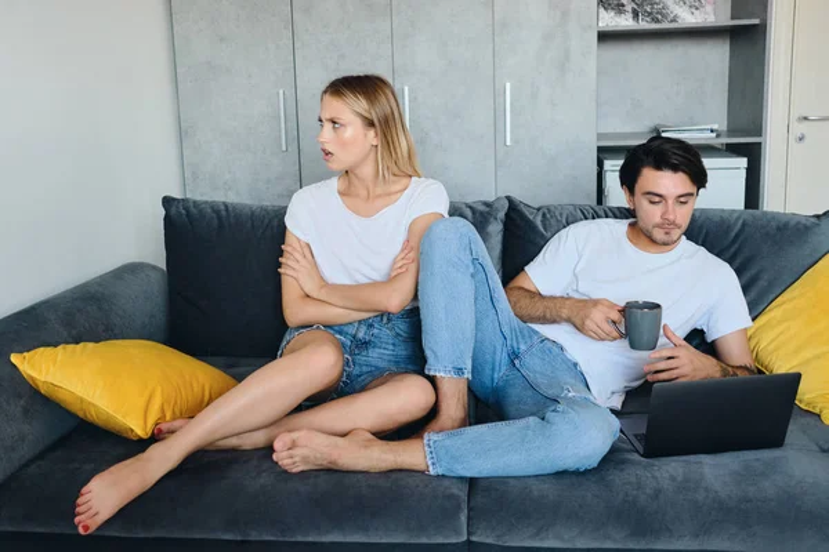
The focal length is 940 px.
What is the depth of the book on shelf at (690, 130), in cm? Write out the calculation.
Opposite edges: (655, 131), (719, 130)
Physical size ≈ 28.2 cm
Size in the image = √((719 - 655)² + (131 - 130)²) = 64 px
Distance from the camera = focal length × physical size / size in the image = 940 × 28.2 / 64 = 414.2 cm
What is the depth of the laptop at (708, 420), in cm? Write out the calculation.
Opposite edges: (619, 423), (794, 409)
Physical size ≈ 34.2 cm
Size in the image = √((794 - 619)² + (423 - 409)²) = 176 px
Distance from the camera = focal length × physical size / size in the image = 940 × 34.2 / 176 = 182.7 cm
